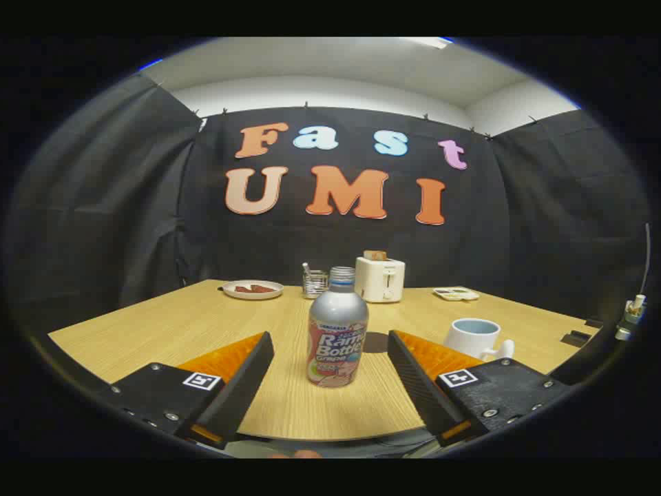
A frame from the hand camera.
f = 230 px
Query: What depth does the camera see the spot at pixel (195, 198) at?
1: 60.1 cm
2: 86.0 cm
3: 42.1 cm
Result: 2
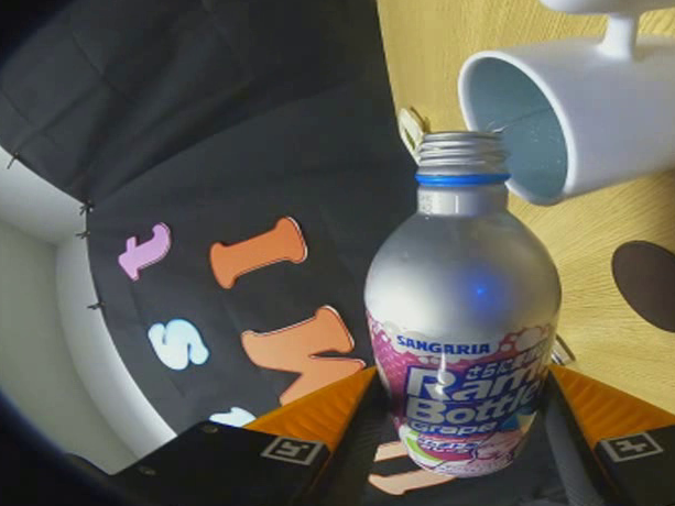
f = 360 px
Query: What depth does the camera see the silver bottle seen at (461, 297) at?
1: 8.6 cm
2: 4.0 cm
3: 1.9 cm
4: 0.9 cm
Result: 1
